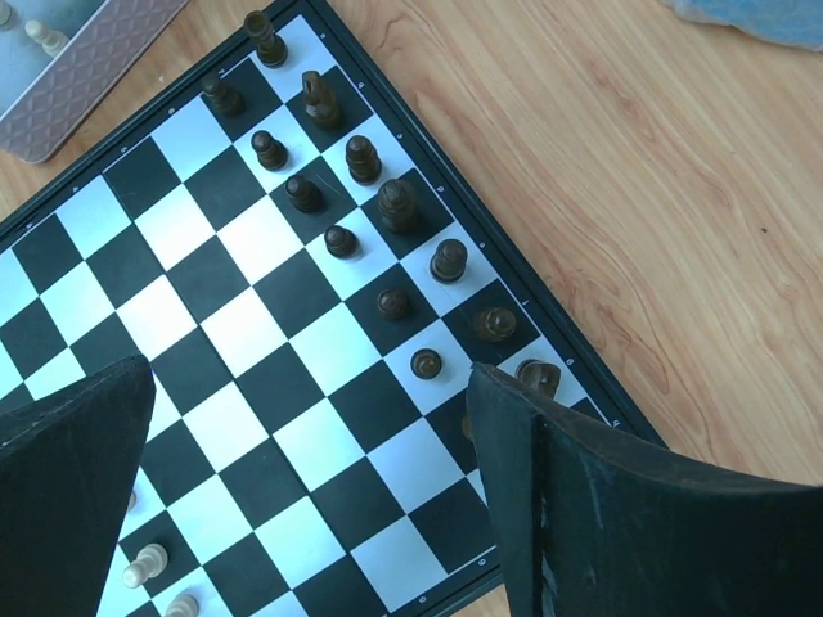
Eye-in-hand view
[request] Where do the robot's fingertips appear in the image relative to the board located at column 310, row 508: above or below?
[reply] above
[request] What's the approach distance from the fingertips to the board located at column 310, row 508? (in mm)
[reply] 20 mm
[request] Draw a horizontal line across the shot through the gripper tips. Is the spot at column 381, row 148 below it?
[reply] no
